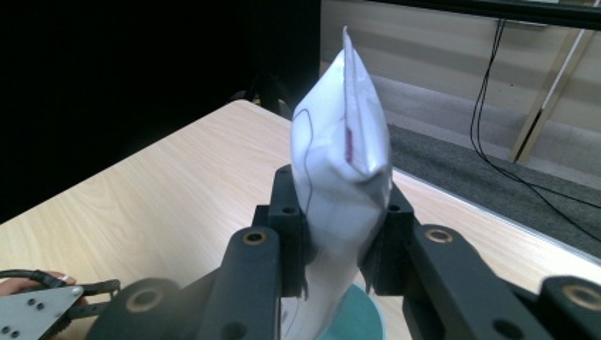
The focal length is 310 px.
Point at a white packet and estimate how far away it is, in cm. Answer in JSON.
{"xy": [339, 135], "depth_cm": 7.0}
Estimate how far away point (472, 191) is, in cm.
133.1
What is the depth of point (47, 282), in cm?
26.6
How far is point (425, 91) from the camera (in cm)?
166.2
